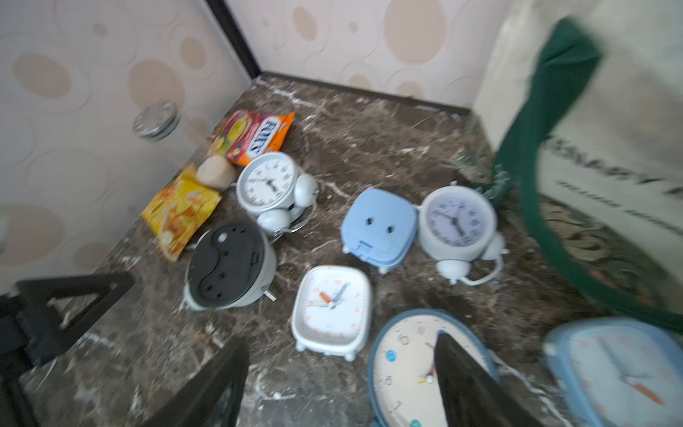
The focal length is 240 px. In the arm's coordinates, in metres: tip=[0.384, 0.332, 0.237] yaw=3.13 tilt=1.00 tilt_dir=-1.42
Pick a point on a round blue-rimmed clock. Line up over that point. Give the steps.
Round blue-rimmed clock: pixel (407, 366)
Spot straight below the gripper: (384, 355)
Error right in the image ≈ 0.023 m
Error up in the image ≈ -0.009 m
Image right, in the arm's axes = (cos(yaw), sin(yaw)) = (cos(3.13), sin(3.13)) = (-1.000, 0.012)
Image up, in the arm's axes = (-sin(yaw), cos(yaw)) = (-0.012, -1.000)
Move = error right × image right + error up × image up = 0.023 × (-1.000, 0.012) + (-0.009) × (-0.012, -1.000) = (-0.023, 0.009) m
Target = tip + move = (0.384, 0.332) + (-0.023, 0.009) = (0.361, 0.341) m
Distance to move = √((-0.023)² + 0.009²) = 0.025 m
Already lined up (within 0.02 m)? 0.025 ≥ 0.02, so no
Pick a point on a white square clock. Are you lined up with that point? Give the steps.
White square clock: pixel (332, 306)
Spot straight below the gripper: (384, 355)
Error right in the image ≈ -0.058 m
Error up in the image ≈ 0.047 m
Image right, in the arm's axes = (cos(yaw), sin(yaw)) = (cos(3.13), sin(3.13)) = (-1.000, 0.012)
Image up, in the arm's axes = (-sin(yaw), cos(yaw)) = (-0.012, -1.000)
Move = error right × image right + error up × image up = -0.058 × (-1.000, 0.012) + 0.047 × (-0.012, -1.000) = (0.057, -0.048) m
Target = tip + move = (0.384, 0.332) + (0.057, -0.048) = (0.441, 0.284) m
Distance to move = √(0.057² + (-0.048)²) = 0.075 m
Lined up (within 0.02 m)? 0.075 ≥ 0.02, so no
